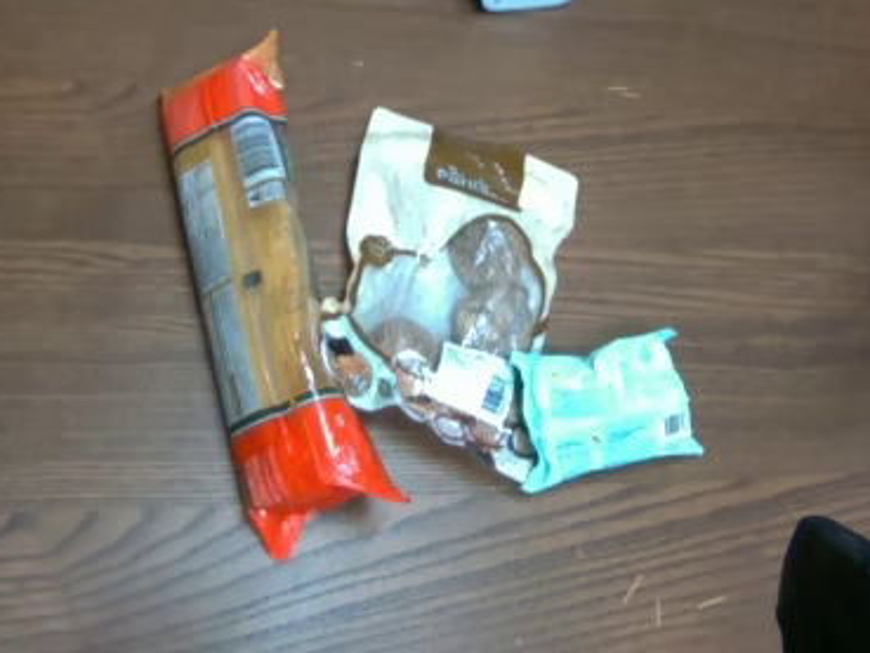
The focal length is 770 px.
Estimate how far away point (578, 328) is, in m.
0.507
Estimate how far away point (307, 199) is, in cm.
50.7
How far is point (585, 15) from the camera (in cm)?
62.7
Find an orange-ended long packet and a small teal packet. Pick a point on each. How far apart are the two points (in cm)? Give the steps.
Orange-ended long packet: at (302, 446), depth ≈ 38.9 cm
Small teal packet: at (607, 413), depth ≈ 45.5 cm
Offset in the image plane ≈ 17.5 cm
Depth offset = 45.5 − 38.9 = 6.6 cm
Total distance = √(offset in the image plane² + depth offset²) = √(17.5² + 6.6²) = 18.7 cm
